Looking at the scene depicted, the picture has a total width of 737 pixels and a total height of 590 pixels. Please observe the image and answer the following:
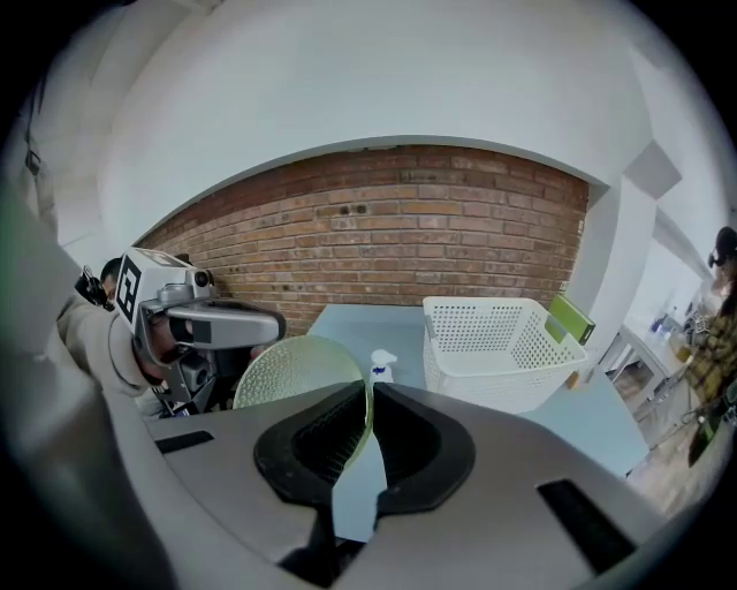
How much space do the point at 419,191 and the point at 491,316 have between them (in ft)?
1.683

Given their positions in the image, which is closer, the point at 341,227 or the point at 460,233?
the point at 460,233

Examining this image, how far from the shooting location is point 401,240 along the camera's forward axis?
699 millimetres

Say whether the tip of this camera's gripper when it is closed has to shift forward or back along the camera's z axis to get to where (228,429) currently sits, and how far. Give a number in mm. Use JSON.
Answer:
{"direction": "back", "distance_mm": 63}

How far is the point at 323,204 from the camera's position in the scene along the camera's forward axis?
2.227 ft

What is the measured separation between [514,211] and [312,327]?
3.234 ft

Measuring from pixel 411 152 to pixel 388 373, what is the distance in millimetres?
740

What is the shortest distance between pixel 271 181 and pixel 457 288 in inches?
39.29

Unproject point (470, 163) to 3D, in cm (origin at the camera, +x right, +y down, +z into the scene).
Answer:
(38.2, -50.9, 50.2)

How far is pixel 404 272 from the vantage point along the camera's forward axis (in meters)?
0.763

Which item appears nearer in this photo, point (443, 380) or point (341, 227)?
point (443, 380)

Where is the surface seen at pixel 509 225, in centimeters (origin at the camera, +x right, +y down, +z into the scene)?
(58.4, -30.4, 57.6)

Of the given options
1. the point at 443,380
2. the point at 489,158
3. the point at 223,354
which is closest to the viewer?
the point at 223,354

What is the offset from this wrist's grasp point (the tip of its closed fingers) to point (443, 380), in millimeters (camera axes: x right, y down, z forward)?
(131, 83, 152)

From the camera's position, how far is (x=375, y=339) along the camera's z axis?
646mm

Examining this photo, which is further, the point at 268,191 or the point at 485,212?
the point at 268,191

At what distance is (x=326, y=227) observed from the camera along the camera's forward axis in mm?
724

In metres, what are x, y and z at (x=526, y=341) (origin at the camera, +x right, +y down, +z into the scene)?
(0.479, 0.132, 0.413)

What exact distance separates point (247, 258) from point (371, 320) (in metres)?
0.797

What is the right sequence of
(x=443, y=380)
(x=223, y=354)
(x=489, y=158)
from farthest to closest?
(x=489, y=158)
(x=443, y=380)
(x=223, y=354)

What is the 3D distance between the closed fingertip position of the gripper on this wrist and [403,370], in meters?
0.452

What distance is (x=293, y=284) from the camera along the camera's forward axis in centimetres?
89.7

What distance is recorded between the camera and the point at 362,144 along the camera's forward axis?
0.478 meters

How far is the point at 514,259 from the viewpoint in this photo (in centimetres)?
63.5

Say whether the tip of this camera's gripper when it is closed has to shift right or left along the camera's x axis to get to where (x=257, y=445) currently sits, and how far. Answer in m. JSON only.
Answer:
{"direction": "left", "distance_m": 0.030}

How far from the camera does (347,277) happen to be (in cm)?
82.4

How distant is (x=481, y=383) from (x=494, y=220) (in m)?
0.654
